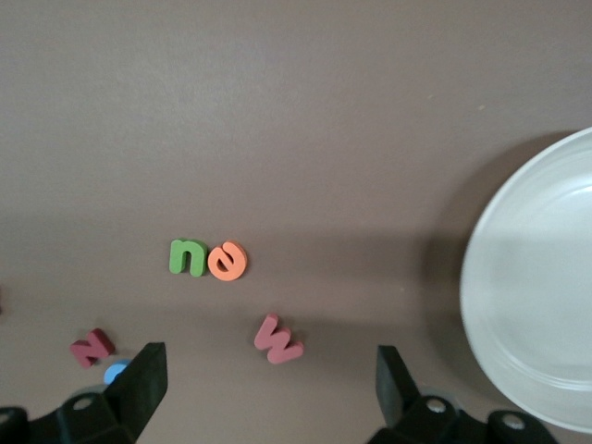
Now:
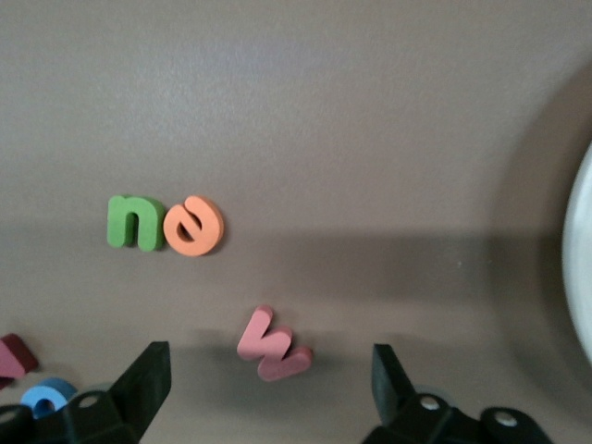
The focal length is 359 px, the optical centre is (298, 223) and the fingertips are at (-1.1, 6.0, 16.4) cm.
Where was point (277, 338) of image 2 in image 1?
[281, 335]
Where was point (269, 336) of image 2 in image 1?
[275, 334]
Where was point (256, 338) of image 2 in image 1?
[267, 335]
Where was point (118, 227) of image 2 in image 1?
[177, 260]
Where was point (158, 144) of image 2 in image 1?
[205, 205]
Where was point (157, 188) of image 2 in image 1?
[204, 234]
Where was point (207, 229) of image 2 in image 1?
[237, 264]
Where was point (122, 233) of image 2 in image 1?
[179, 264]
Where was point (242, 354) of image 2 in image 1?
[257, 346]
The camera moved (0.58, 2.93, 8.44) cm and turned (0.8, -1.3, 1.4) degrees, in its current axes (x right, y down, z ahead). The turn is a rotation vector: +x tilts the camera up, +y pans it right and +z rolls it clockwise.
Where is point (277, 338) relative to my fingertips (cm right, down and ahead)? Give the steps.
Match in image 1: (281, 335)
Lens distortion: small
Without the rotation = (281, 335) rotated by (-0.8, 1.3, -1.4) degrees = (292, 341)
Shift in x = 292 - 277 = 15 px
Pixels from centre = 292 - 298 = -6 px
Depth = (focal length * move right - pixels from centre * move ahead) / shift = (359 * 0.58 - (-6) * 8.44) / 15 = (208.22 - (-50.64)) / 15 = 258.86 / 15 = 17.3 cm
Right of the camera = (x - centre x) * depth / focal length = (277 - 298) * 17.3 / 359 = -1.0 cm
Down from the camera = (y - centre y) * depth / focal length = (338 - 223) * 17.3 / 359 = 5.5 cm
Offset = (right, down, depth) - fingertips = (-1.0, 5.5, 17.3) - (-1.1, 6.0, 16.4) = (0.1, -0.5, 0.9) cm
Between the fingers? maybe
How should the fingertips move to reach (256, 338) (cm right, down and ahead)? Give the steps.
Match in image 1: (267, 335)
Lens distortion: small
Without the rotation = (267, 335) rotated by (-0.8, 1.3, -1.4) degrees = (278, 341)
Shift in x = 278 - 256 = 22 px
Pixels from centre = 278 - 298 = -20 px
Depth = (focal length * move right - pixels from centre * move ahead) / shift = (359 * 0.58 - (-20) * 8.44) / 22 = (208.22 - (-168.8)) / 22 = 377.02 / 22 = 17.1 cm
Right of the camera = (x - centre x) * depth / focal length = (256 - 298) * 17.1 / 359 = -2.0 cm
Down from the camera = (y - centre y) * depth / focal length = (338 - 223) * 17.1 / 359 = 5.5 cm
Offset = (right, down, depth) - fingertips = (-2.0, 5.5, 17.1) - (-1.1, 6.0, 16.4) = (-0.9, -0.5, 0.7) cm
Between the fingers? maybe
